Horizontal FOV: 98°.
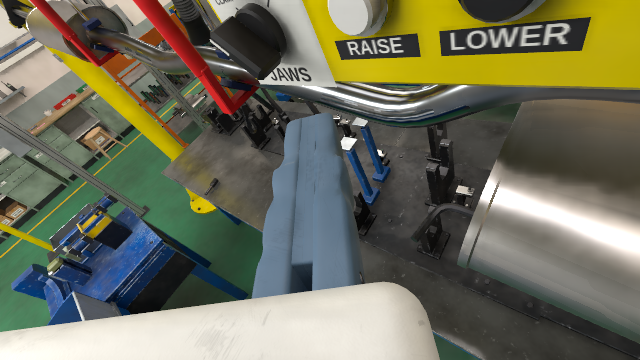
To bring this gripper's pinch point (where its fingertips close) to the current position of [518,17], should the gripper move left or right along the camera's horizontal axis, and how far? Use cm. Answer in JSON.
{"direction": "right", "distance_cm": 7.4}

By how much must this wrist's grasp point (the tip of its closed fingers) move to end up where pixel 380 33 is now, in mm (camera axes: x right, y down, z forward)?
(34, -53, 7)

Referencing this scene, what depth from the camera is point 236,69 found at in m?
0.480

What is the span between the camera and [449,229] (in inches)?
35.83

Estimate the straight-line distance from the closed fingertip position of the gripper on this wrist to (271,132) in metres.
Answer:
1.632

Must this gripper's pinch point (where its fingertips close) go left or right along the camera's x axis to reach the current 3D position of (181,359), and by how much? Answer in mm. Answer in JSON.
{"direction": "left", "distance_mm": 23}

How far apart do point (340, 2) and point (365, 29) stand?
16mm

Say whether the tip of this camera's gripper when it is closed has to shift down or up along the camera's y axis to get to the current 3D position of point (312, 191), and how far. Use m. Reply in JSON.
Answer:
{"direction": "down", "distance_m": 0.025}

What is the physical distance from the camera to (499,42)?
0.114 m

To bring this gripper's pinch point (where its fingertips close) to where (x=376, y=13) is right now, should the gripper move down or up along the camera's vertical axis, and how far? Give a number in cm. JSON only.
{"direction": "up", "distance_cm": 5.4}

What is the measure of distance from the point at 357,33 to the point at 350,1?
14 millimetres

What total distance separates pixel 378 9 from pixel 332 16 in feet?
0.073

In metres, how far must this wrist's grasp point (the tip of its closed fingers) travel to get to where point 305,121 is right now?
0.012

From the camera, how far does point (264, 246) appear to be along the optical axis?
0.080m

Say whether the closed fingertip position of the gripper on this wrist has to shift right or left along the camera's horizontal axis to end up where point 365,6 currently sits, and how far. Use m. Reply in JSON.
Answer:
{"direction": "right", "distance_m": 0.023}

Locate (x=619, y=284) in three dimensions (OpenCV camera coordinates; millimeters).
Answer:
(237, 83, 221)

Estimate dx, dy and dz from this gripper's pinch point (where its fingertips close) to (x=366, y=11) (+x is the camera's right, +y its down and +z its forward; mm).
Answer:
(24, -52, -12)

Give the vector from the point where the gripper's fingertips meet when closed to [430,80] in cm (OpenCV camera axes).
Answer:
(6.1, -3.1, 1.1)

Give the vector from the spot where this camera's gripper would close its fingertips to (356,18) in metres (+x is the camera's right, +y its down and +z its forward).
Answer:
(0.020, -0.052, -0.007)

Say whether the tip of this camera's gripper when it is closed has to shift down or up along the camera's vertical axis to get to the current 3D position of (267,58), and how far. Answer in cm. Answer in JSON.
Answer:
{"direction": "up", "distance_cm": 5.5}
